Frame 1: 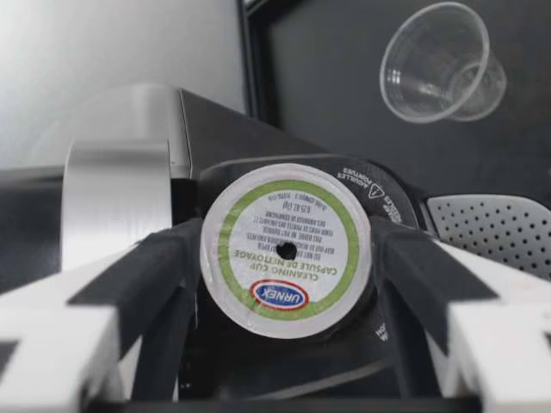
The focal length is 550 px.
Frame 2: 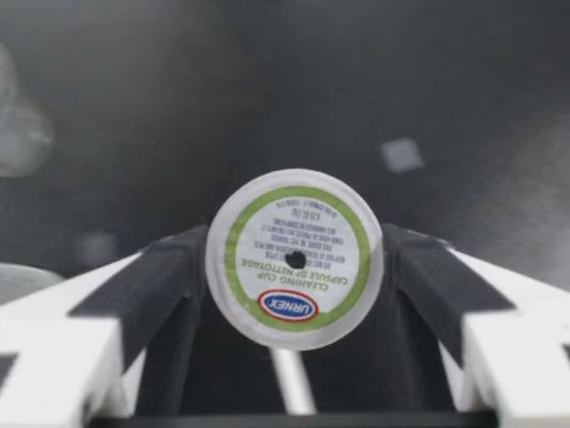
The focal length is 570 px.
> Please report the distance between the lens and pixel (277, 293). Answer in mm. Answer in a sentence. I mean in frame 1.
That's 131 mm.
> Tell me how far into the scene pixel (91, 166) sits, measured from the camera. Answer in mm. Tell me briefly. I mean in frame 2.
Close to 378 mm.
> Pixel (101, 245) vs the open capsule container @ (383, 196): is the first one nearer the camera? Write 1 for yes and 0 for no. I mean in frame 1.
1
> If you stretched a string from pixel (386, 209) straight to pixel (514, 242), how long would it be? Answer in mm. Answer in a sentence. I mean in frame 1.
It's about 222 mm.
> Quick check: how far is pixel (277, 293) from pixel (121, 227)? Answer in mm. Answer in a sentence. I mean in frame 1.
They're about 62 mm apart.
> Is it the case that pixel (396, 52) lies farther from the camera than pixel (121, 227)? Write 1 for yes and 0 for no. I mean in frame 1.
1
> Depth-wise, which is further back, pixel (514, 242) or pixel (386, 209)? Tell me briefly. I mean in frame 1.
Pixel (514, 242).
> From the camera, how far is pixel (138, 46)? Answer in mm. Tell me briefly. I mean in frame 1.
Maybe 561 mm.
